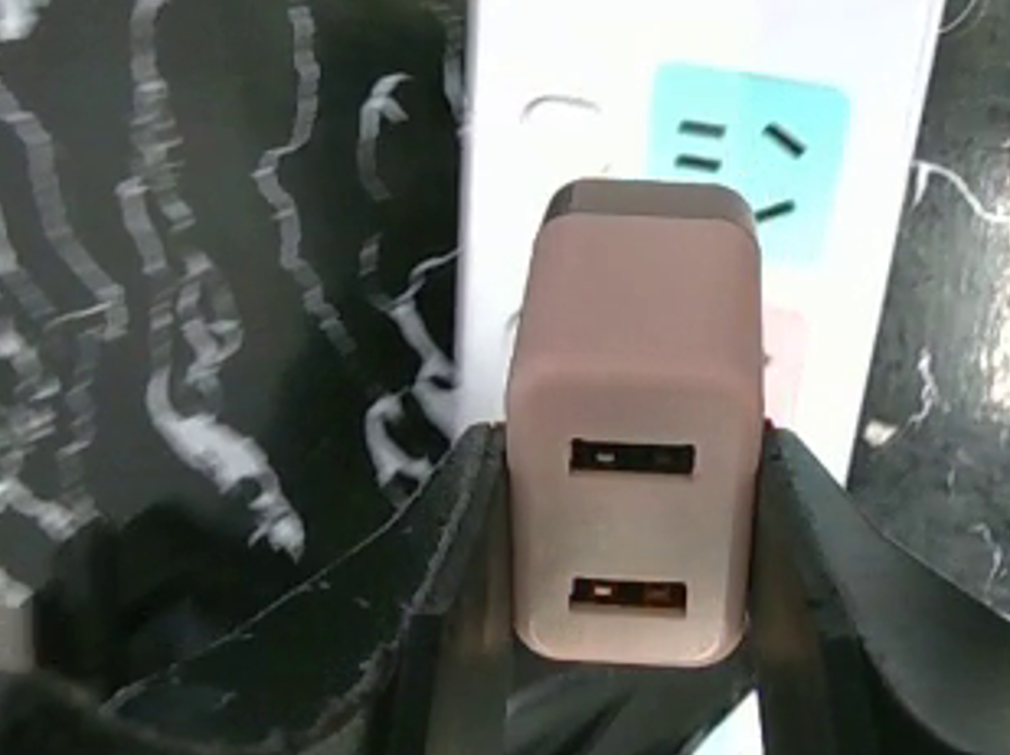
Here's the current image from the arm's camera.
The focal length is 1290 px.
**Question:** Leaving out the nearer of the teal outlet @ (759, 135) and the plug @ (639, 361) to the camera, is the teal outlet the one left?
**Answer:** yes

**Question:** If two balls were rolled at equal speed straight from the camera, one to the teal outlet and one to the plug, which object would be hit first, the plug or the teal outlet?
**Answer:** the plug

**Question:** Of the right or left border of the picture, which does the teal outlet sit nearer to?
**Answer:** right

